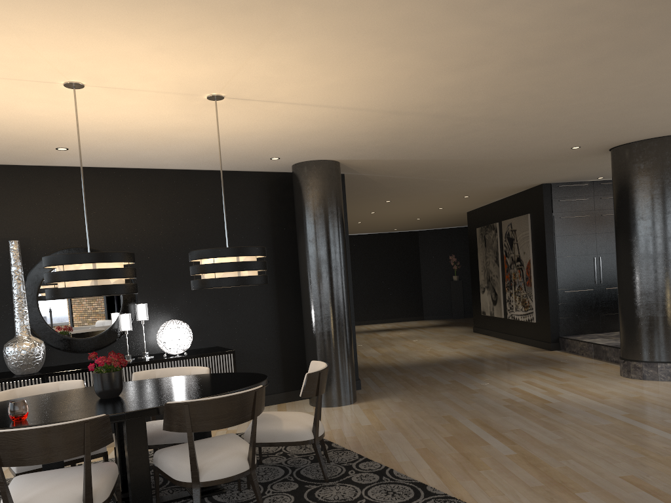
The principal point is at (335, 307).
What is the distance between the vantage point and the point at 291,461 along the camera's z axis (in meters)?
4.54

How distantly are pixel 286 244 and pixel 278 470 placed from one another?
3.23 m

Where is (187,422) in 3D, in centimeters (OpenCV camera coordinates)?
(-82, 64, 321)

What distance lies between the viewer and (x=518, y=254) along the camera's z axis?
1041 cm

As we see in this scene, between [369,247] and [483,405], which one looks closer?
[483,405]

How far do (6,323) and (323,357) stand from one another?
3.16 metres

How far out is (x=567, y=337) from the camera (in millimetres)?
9323

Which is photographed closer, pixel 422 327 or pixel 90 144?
pixel 90 144

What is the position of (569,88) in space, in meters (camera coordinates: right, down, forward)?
(1.78, -1.66, 4.39)

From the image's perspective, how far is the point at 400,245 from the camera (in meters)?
17.5

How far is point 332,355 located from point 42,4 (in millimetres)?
4458

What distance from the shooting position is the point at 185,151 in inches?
217

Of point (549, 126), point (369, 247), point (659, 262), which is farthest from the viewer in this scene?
point (369, 247)

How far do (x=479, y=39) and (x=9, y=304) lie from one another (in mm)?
4768

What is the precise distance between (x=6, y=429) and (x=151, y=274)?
10.9 feet

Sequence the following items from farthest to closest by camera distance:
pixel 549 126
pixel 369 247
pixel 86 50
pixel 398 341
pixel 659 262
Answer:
pixel 369 247 > pixel 398 341 > pixel 659 262 > pixel 549 126 > pixel 86 50

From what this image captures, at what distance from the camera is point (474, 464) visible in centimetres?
422

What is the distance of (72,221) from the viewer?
579 centimetres

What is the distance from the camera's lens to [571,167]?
8011 mm

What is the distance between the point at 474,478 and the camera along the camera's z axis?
3.93m

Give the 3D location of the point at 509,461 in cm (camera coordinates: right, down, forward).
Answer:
(127, 113, 423)

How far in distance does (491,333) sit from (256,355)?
6.80 metres

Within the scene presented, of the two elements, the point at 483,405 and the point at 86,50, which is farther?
the point at 483,405
